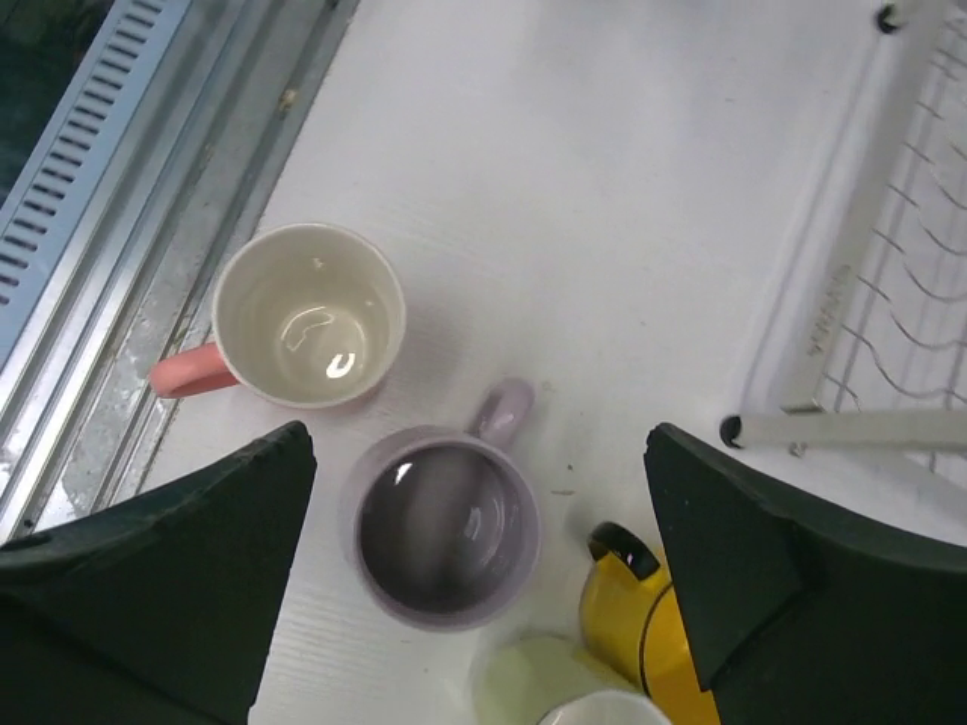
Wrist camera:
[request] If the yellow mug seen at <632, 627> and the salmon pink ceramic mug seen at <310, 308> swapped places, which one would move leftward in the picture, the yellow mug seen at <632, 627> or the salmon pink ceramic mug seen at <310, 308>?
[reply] the yellow mug
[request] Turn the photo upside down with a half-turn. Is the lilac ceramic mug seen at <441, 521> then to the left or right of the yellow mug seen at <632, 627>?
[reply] right
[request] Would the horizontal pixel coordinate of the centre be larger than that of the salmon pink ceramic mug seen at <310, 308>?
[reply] yes
